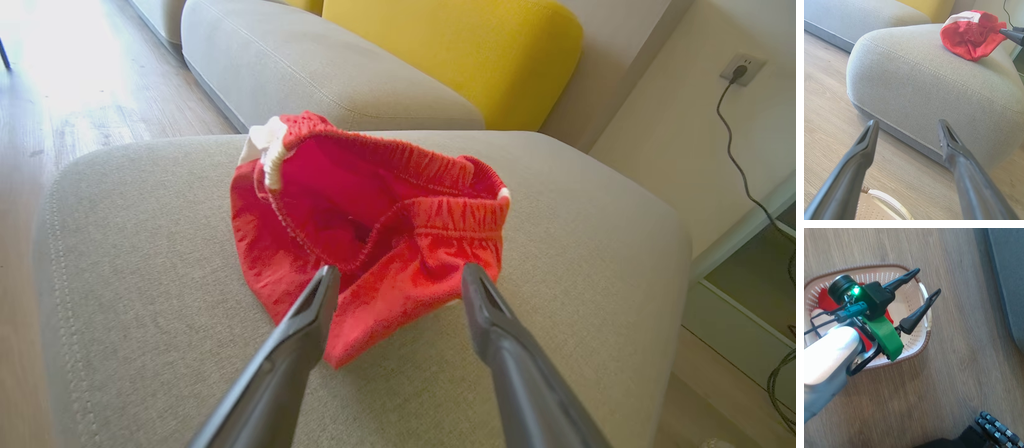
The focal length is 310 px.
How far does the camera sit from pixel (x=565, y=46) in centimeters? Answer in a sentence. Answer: Its depth is about 81.4 centimetres.
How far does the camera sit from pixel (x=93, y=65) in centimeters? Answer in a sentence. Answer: Its depth is about 112.3 centimetres.
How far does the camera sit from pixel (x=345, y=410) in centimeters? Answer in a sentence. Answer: Its depth is about 14.7 centimetres.
